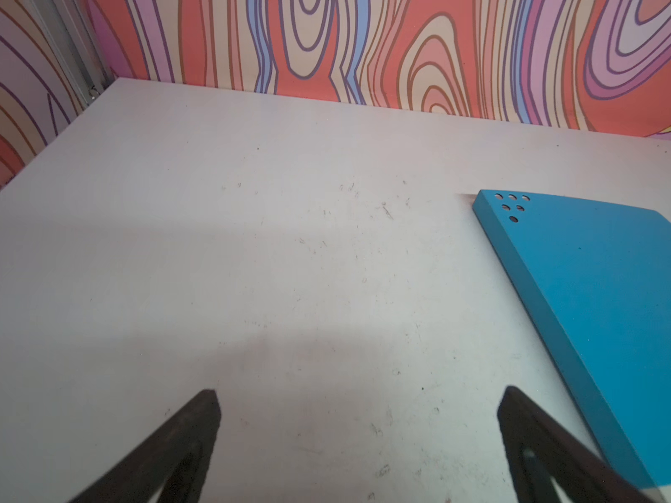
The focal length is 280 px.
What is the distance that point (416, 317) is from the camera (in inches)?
7.66

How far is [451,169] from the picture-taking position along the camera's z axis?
1.049 feet

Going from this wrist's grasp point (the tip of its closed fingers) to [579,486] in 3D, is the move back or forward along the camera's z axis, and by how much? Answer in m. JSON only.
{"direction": "back", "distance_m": 0.035}

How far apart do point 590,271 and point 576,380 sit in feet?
0.310

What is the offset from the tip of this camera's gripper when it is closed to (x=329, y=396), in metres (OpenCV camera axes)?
(-0.008, 0.026, 0.065)

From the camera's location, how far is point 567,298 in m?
0.195

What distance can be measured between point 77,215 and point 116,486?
0.755 feet

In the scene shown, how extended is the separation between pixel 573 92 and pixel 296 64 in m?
0.442

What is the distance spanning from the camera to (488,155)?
0.351 meters

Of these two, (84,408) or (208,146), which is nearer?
(84,408)

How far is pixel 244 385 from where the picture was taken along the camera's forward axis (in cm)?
15.9

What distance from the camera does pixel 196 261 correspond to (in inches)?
8.13

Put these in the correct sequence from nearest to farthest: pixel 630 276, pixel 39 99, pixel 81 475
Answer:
pixel 81 475, pixel 630 276, pixel 39 99

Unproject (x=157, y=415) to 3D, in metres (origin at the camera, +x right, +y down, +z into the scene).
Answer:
(-0.089, 0.077, 0.148)

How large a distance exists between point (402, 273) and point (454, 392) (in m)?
0.084

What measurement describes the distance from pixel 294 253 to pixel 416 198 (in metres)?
0.138

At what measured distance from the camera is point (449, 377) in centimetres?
17.1

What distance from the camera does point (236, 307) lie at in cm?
18.8

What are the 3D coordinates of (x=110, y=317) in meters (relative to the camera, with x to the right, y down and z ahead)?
(-0.134, 0.037, 0.177)

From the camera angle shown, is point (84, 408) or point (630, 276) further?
point (630, 276)

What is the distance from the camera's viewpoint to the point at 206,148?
0.965ft

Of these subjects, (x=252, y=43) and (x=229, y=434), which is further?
(x=252, y=43)

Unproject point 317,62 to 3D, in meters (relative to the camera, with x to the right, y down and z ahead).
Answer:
(-0.024, -0.250, 0.398)

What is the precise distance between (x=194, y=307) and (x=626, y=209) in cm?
42.5

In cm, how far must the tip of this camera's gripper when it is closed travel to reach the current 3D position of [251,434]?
7.8

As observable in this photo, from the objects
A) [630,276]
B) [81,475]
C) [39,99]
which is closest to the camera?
[81,475]

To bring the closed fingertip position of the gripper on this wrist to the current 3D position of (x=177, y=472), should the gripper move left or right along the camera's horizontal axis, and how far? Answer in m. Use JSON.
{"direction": "left", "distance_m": 0.050}
